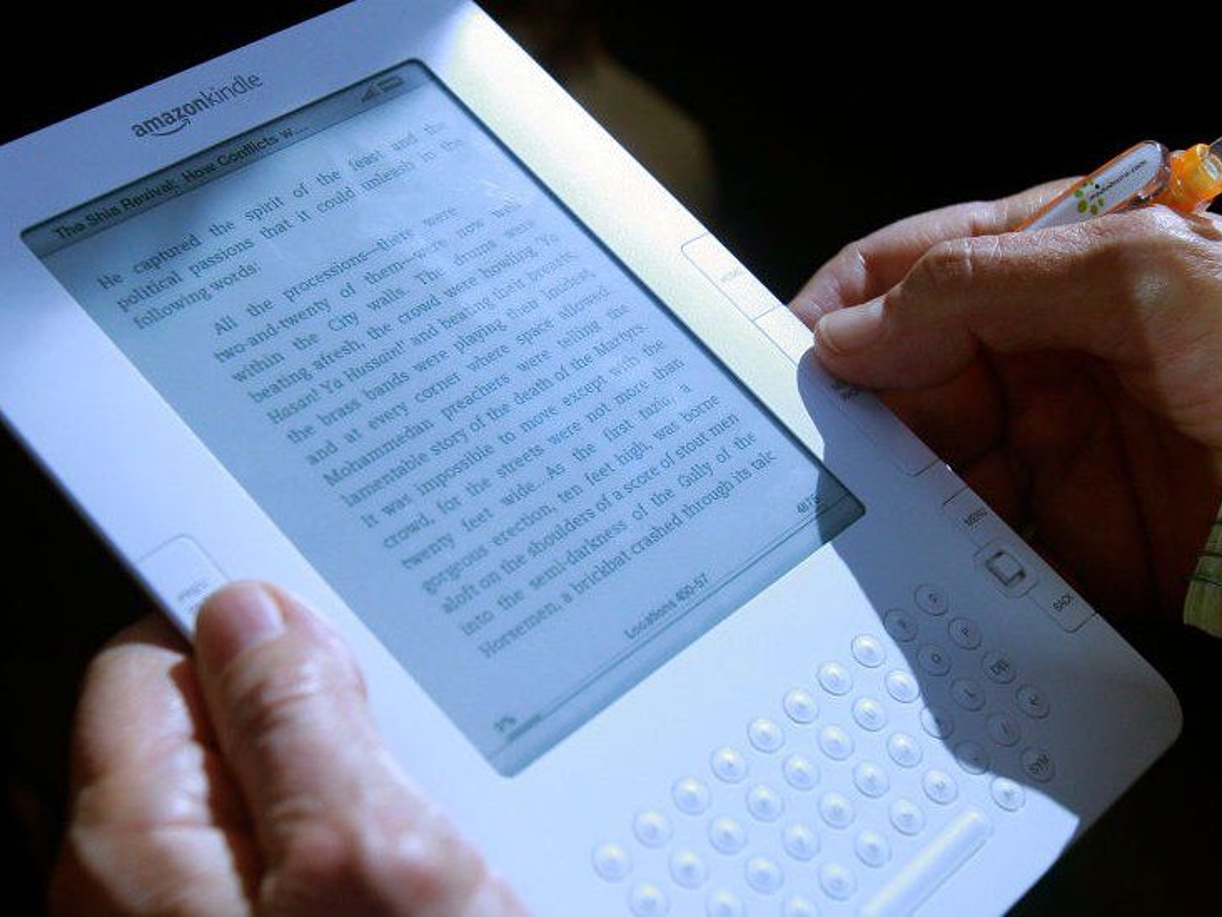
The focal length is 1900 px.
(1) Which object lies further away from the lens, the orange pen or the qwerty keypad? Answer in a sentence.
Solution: That's the orange pen.
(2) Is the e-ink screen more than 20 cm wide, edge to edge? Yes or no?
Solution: No.
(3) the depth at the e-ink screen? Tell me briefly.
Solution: Somewhere near 33.3 cm.
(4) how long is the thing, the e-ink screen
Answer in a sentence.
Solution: It measures roughly 12.6 cm.
